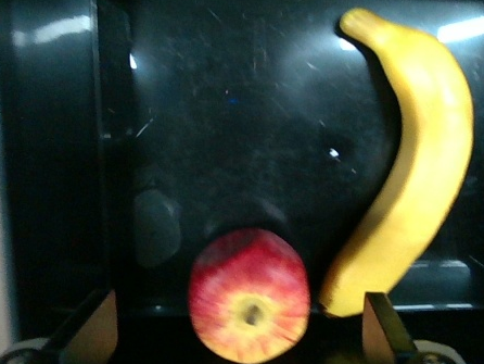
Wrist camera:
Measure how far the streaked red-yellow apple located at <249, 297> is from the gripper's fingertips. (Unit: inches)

Estimated at 2 in.

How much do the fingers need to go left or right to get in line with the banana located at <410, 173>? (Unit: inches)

Approximately 4 in to the right.

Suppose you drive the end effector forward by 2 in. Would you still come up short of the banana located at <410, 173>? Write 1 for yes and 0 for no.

1

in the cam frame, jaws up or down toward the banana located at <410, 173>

It's up.

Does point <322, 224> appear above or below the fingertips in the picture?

In the picture, point <322, 224> is above the fingertips.

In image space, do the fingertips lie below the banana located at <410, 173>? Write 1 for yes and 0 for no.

1.

